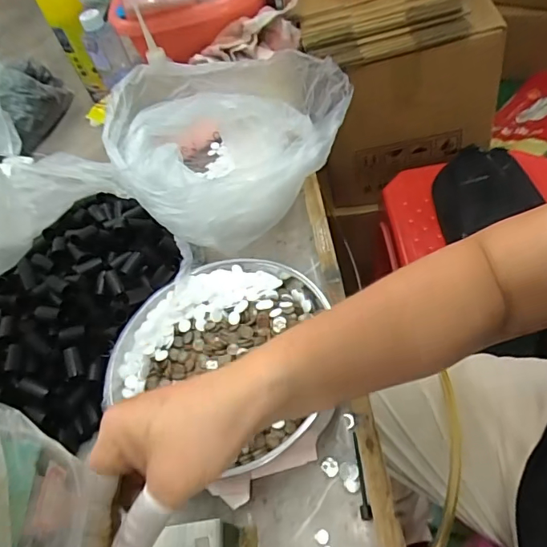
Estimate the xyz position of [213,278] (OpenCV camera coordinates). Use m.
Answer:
(-0.066, 0.006, 0.524)

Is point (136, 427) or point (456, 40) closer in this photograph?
point (136, 427)

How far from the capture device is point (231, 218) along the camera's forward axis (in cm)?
53.2

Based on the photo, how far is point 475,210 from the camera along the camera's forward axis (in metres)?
0.735

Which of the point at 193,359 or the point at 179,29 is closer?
the point at 193,359

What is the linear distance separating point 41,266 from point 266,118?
0.323 meters

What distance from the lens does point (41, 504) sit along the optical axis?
187 millimetres

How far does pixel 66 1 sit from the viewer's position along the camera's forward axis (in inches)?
28.15

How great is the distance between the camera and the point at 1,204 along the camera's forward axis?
0.408m

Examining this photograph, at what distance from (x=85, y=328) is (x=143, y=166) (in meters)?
0.185

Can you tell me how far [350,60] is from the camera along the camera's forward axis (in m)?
0.744

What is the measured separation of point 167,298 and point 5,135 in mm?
464

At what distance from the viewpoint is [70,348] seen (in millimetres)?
468

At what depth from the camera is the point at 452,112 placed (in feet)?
2.874

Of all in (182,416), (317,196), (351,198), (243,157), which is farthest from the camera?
(351,198)

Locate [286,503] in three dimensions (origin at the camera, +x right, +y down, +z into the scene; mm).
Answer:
(11, 194, 401)

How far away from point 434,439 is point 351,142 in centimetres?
57.5

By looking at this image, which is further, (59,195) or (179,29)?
(179,29)

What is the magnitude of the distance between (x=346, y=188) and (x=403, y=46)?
296 millimetres

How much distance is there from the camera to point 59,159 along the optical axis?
0.621 metres

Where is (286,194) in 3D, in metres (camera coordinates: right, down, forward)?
(0.016, -0.093, 0.557)

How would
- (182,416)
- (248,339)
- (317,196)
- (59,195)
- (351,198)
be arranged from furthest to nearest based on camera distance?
(351,198), (317,196), (59,195), (248,339), (182,416)

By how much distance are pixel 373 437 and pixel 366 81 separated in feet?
1.936
